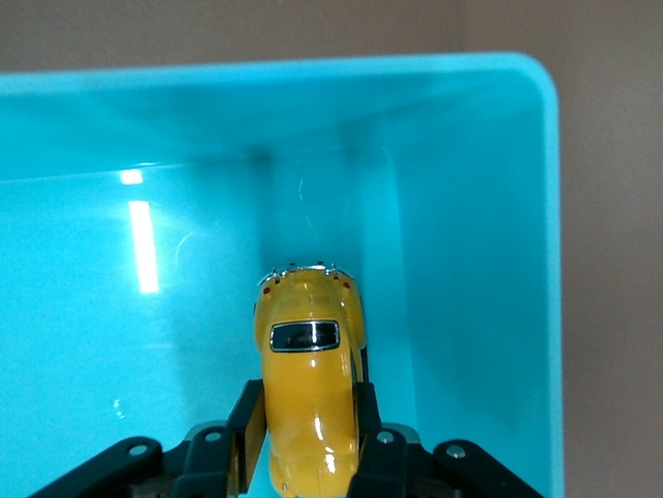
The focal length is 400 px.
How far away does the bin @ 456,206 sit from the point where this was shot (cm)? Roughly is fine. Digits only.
16
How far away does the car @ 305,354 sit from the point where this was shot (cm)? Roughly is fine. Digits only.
14
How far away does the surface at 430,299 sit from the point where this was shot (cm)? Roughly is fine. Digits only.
19
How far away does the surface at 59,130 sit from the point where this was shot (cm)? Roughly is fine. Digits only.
11
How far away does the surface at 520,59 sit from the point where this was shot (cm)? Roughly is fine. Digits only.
11
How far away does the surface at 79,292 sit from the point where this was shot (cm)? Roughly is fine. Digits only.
18
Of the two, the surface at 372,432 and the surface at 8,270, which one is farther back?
surface at 8,270
